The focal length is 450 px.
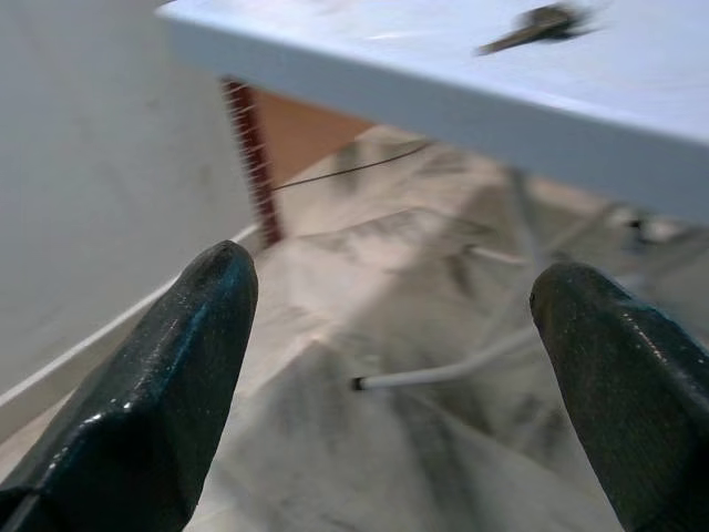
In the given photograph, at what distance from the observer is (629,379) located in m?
0.07

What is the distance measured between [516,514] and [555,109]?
0.76 meters

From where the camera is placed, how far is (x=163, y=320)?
68 millimetres

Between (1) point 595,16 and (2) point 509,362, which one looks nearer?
(1) point 595,16

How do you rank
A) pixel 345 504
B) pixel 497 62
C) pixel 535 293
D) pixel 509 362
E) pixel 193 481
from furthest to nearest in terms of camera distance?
pixel 509 362 > pixel 345 504 > pixel 497 62 > pixel 535 293 > pixel 193 481

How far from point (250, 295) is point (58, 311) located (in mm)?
946

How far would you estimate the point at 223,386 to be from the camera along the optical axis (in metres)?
0.08

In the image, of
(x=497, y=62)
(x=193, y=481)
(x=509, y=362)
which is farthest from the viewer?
(x=509, y=362)

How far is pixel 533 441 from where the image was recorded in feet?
2.66

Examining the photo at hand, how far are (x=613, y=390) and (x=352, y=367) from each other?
88.1 centimetres

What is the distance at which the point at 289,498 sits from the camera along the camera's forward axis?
78.3 cm

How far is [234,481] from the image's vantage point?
803 mm

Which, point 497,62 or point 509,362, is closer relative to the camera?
point 497,62

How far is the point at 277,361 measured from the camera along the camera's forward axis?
3.130ft

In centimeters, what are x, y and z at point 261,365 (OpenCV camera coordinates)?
(-19.8, 21.8, 95.0)

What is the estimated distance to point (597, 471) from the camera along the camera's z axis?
7.8 cm

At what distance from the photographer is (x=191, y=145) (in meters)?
0.92

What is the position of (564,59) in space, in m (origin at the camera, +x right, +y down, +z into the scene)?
(0.111, -0.108, 0.235)

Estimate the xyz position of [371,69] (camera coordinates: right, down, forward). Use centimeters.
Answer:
(1.0, -11.6, 26.6)

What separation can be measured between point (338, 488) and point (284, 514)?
0.335 feet

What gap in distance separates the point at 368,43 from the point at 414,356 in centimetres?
75.4

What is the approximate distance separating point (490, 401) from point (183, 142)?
0.80 meters

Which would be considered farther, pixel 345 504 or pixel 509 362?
pixel 509 362
